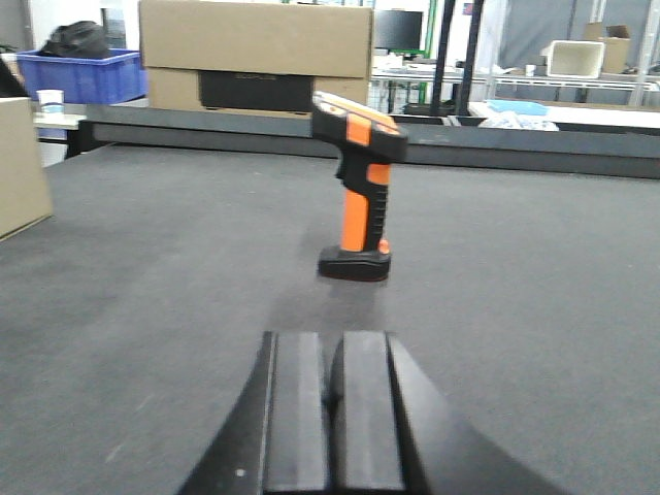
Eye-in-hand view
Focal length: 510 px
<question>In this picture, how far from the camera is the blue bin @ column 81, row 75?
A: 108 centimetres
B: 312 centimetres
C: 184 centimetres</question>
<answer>C</answer>
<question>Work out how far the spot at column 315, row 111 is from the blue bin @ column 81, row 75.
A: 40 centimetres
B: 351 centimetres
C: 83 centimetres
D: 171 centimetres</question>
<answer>D</answer>
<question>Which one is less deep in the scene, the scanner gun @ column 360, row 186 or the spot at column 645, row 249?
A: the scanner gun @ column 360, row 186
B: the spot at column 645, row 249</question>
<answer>A</answer>
